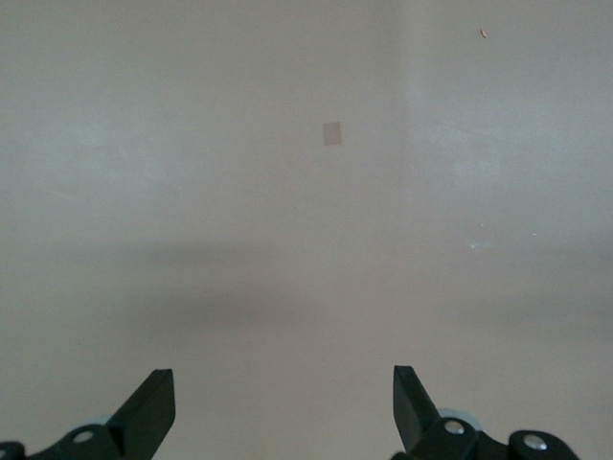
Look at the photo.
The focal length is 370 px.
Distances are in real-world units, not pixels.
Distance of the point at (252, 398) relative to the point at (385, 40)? roughly 534 mm
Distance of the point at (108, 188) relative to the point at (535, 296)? roughly 617 mm
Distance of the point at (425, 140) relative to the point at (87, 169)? roughly 472 mm
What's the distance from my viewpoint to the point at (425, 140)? roughly 492 mm
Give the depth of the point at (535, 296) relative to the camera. roughly 507 mm
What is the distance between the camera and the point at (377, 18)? roughly 478 mm
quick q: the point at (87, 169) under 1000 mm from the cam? yes
